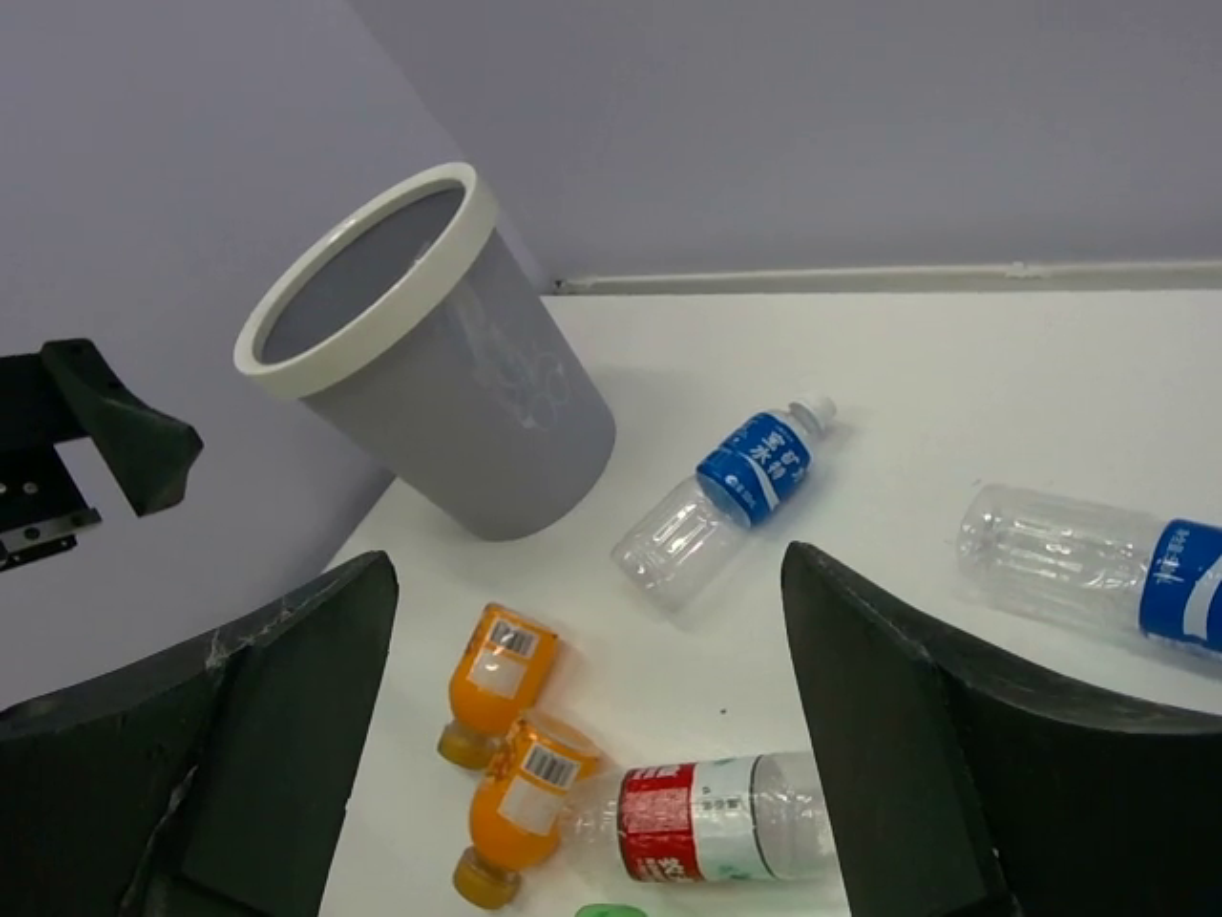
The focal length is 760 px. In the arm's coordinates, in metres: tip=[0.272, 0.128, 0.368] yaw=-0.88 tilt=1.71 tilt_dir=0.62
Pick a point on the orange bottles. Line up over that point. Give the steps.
Orange bottles: pixel (497, 679)
Going straight down, the gripper lands: below the picture
Error right in the picture ≈ -0.242 m
Error up in the picture ≈ 0.211 m
Picture right, in the arm's axes = (cos(yaw), sin(yaw)) = (cos(-0.88), sin(-0.88)) = (0.637, -0.771)
Picture up, in the arm's axes = (-sin(yaw), cos(yaw)) = (0.771, 0.637)
Move = error right * picture right + error up * picture up = -0.242 * (0.637, -0.771) + 0.211 * (0.771, 0.637) = (0.009, 0.321) m
New position = tip + move = (0.272, 0.128) + (0.009, 0.321) = (0.281, 0.449) m
Length of the move = sqrt(0.009^2 + 0.321^2) = 0.321 m
Lined up before the move (within 0.02 m)? 0.321 >= 0.02, so no
